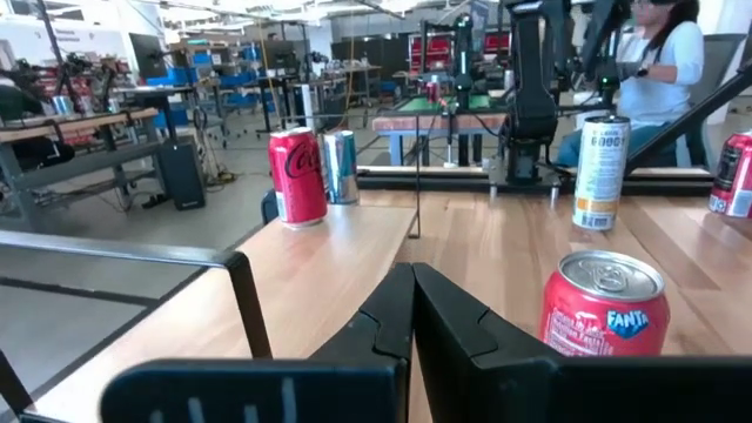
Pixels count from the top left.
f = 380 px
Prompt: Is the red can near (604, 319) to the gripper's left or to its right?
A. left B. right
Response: B.

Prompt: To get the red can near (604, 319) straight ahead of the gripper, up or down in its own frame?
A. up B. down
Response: B.

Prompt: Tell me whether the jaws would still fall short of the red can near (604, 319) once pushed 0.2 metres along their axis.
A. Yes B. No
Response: B.

